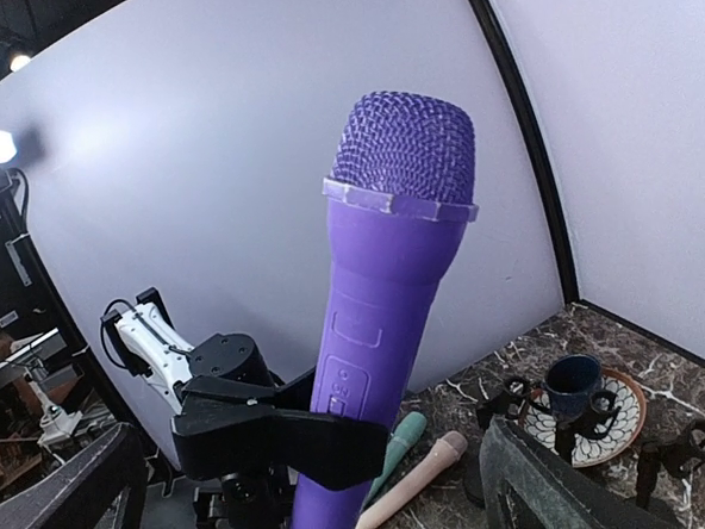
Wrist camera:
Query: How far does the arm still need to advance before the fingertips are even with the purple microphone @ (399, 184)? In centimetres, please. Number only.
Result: 4.6
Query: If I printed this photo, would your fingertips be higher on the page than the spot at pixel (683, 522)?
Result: Yes
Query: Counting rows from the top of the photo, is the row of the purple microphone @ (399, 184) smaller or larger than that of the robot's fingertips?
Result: Smaller
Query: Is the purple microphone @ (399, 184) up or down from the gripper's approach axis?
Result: up
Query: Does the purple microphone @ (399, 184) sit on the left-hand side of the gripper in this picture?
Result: No
